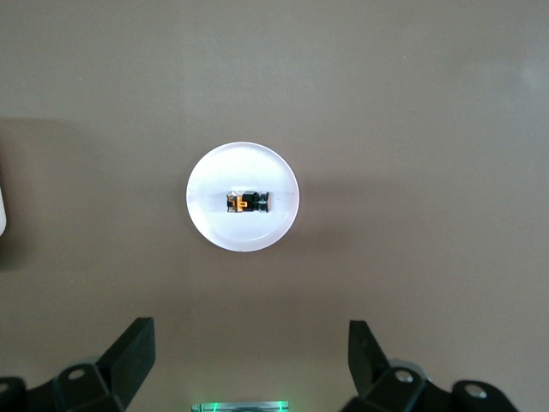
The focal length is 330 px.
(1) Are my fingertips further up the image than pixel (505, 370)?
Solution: yes
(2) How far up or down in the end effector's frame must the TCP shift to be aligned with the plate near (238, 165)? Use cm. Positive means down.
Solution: -8.4
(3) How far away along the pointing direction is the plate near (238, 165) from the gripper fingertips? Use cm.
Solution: 40.0
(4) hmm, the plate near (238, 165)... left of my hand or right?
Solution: left
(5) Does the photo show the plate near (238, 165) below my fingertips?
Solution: no
